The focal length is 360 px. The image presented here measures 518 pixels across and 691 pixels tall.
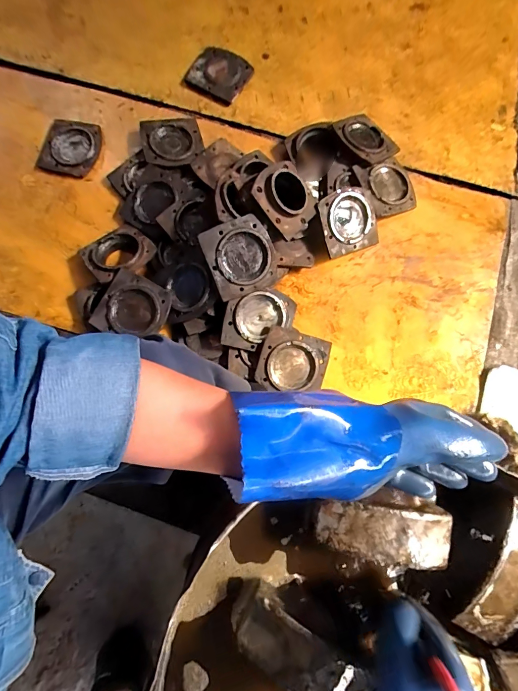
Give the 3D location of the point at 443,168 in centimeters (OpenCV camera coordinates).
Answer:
(54.7, -52.4, 106.4)

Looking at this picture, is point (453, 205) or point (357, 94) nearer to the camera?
point (453, 205)

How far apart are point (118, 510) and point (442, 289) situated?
0.954 meters

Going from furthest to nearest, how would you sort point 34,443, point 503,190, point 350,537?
1. point 503,190
2. point 350,537
3. point 34,443

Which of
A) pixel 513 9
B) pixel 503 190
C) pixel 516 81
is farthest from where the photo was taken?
pixel 513 9

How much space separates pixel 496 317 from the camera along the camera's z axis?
93.0 centimetres

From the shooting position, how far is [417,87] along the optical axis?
47.18 inches

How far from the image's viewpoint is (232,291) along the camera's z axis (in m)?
0.853

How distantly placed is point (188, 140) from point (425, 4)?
1022mm

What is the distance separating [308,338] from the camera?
33.85 inches

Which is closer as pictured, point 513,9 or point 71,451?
point 71,451

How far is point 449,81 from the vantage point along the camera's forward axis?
46.11 inches

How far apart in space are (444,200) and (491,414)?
2.003 ft

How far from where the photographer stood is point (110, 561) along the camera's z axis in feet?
2.541

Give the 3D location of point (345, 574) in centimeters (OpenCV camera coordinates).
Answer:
(10.9, 28.9, 45.3)

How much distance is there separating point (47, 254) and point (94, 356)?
99.1 centimetres

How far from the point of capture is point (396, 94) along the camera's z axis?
1209 millimetres

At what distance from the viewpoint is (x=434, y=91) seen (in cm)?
117.0

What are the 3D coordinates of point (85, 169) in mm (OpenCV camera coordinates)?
(-635, -644, 1315)

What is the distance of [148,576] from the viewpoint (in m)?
0.765

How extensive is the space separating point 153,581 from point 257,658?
45.6 cm

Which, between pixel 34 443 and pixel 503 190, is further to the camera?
pixel 503 190

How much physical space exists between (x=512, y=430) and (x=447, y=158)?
80.2 cm
